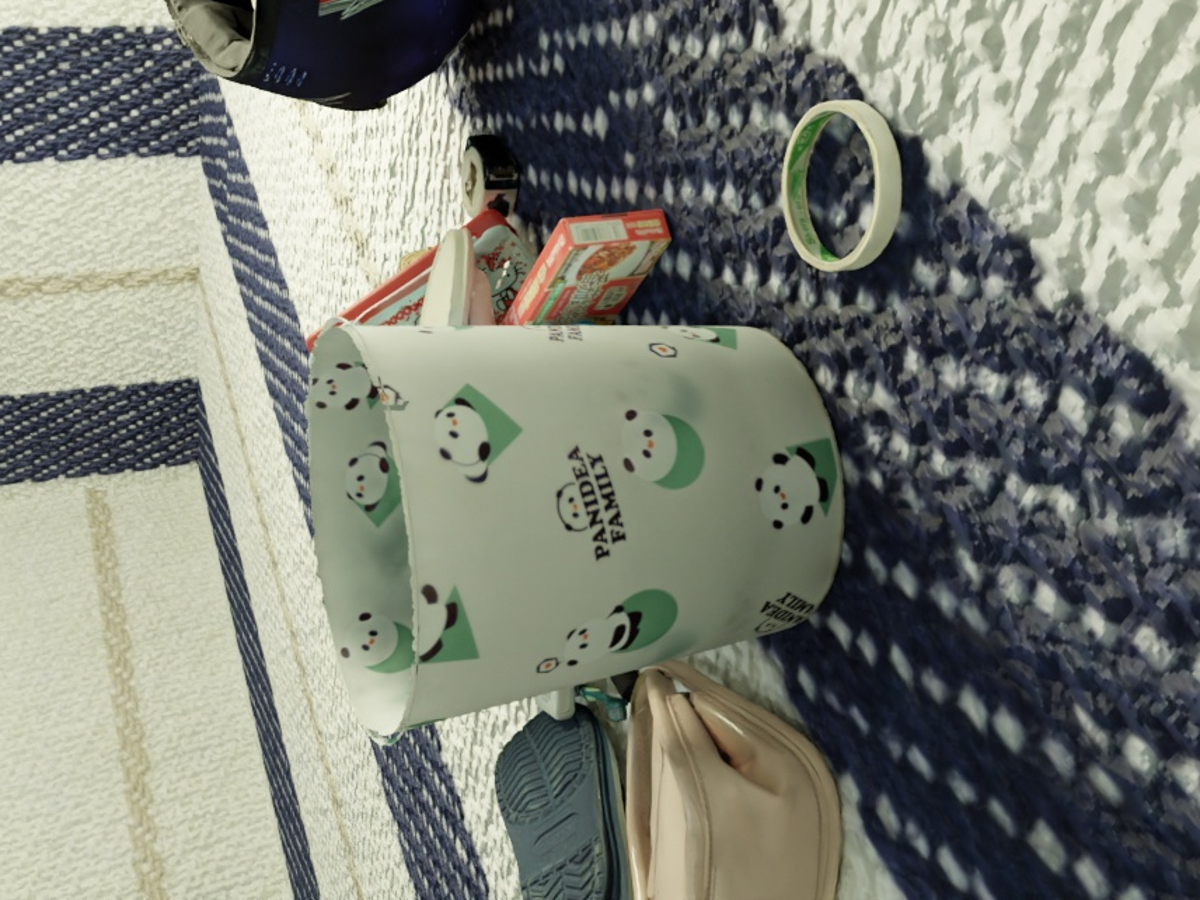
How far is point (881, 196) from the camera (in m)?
0.646
